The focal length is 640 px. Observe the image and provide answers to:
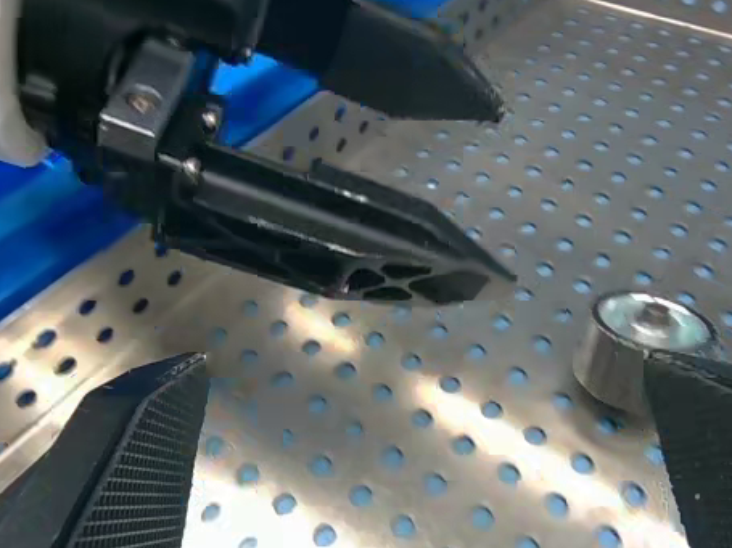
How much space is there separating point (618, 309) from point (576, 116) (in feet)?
0.471

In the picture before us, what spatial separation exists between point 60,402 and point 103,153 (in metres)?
0.123

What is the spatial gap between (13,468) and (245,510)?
80 mm

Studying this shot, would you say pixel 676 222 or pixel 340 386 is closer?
pixel 340 386

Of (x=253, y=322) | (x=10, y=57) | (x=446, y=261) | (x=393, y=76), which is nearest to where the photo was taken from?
(x=10, y=57)

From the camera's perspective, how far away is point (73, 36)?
0.123 meters

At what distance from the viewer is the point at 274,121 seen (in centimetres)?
25.3

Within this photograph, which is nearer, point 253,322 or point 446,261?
point 446,261

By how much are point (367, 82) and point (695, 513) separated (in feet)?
0.468

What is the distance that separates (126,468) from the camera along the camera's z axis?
0.070 m

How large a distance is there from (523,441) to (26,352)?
158 millimetres

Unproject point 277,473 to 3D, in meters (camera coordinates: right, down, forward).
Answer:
(-0.027, 0.061, 0.192)

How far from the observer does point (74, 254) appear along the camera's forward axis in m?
0.211

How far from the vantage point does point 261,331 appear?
22.9cm

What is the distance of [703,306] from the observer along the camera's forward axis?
230 mm

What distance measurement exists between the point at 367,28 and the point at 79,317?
0.128 meters

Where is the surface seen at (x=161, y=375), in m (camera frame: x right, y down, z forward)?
(-0.028, 0.014, 0.086)

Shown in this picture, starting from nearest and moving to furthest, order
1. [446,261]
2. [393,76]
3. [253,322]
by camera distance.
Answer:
[446,261] < [393,76] < [253,322]

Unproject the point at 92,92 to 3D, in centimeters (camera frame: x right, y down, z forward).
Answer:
(-5.5, -3.6, 12.7)

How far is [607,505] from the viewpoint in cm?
18.3

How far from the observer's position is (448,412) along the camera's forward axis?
0.205 m

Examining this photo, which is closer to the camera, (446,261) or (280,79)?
(446,261)

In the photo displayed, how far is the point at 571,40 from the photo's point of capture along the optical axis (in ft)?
1.171
